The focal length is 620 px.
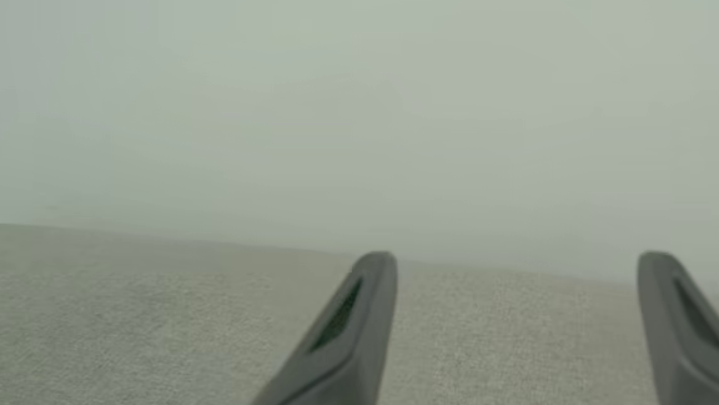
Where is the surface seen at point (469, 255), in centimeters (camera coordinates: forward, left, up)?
(63.2, -11.4, -5.5)

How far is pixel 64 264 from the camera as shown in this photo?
0.534m

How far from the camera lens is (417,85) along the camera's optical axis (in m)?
0.589

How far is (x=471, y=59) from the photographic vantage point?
1.833 feet

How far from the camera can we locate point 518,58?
0.539 metres

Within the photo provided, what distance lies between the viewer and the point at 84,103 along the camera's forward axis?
768 mm

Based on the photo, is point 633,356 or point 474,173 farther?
point 474,173

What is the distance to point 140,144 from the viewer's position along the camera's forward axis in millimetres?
757

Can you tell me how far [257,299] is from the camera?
0.437 m

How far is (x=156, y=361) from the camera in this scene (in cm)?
37.8

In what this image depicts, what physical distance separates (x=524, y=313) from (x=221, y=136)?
430mm

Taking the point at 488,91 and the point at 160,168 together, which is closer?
the point at 488,91

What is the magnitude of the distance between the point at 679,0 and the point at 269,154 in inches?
17.05

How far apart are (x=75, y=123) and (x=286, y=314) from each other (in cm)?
48.7

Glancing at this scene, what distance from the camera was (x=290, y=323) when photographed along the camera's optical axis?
0.401 meters

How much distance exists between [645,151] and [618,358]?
0.870ft

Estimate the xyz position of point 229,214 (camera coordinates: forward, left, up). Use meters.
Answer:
(0.744, 0.143, -0.014)

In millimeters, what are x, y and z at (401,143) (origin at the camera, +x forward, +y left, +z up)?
(619, -42, 59)

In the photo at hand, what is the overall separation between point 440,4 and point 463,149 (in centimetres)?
13.4

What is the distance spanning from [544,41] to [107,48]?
0.464 meters

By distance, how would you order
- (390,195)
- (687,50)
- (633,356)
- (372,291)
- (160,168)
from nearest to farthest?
(372,291) < (633,356) < (687,50) < (390,195) < (160,168)

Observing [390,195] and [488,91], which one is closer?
[488,91]

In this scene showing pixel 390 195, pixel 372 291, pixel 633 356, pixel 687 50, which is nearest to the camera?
pixel 372 291
